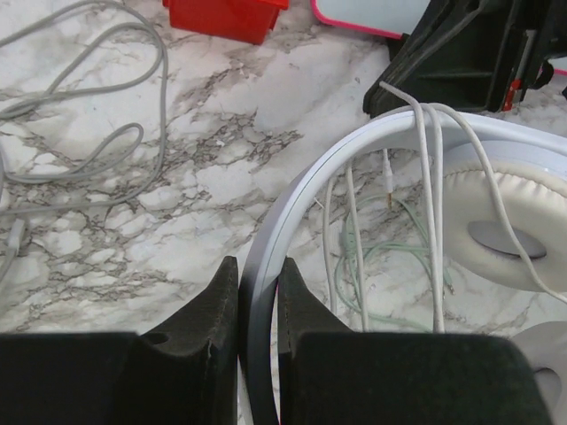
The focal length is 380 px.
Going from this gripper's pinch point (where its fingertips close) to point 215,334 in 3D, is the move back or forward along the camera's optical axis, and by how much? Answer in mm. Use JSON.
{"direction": "back", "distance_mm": 73}

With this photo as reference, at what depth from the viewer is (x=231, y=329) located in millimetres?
91

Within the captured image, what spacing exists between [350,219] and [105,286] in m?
0.254

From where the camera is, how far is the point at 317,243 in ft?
1.342

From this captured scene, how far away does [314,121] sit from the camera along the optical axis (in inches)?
17.09

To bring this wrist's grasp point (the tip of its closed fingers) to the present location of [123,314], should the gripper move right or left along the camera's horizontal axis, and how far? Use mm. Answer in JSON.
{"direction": "left", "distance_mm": 138}

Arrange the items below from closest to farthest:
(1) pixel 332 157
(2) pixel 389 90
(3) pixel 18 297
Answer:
(1) pixel 332 157, (2) pixel 389 90, (3) pixel 18 297

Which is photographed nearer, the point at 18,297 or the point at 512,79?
the point at 512,79

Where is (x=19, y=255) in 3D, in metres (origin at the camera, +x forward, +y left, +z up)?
(0.334, 0.234, -0.038)

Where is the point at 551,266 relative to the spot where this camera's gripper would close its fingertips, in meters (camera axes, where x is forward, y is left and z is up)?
(0.024, -0.130, -0.004)

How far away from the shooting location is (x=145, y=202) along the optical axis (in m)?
0.370

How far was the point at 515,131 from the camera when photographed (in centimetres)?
15.6

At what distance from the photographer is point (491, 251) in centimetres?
18.6

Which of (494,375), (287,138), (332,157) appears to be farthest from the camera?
(287,138)

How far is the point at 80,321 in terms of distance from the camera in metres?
0.337

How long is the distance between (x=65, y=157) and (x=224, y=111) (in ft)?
0.530

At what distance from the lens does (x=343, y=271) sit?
41.0 cm

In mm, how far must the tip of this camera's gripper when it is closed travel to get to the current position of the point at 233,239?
241

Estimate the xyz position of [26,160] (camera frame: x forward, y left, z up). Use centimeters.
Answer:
(34.9, 23.7, 4.8)

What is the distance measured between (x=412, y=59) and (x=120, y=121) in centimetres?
27.9

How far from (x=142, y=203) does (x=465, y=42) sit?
0.978 ft

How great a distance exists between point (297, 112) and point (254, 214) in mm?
127

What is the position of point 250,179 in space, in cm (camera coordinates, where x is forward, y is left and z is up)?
(40.2, 3.5, 3.5)

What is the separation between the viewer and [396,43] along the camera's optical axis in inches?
17.98

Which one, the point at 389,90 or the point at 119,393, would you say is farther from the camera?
the point at 389,90

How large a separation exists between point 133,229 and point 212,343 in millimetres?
322

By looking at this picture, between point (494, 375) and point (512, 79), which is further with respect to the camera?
point (512, 79)
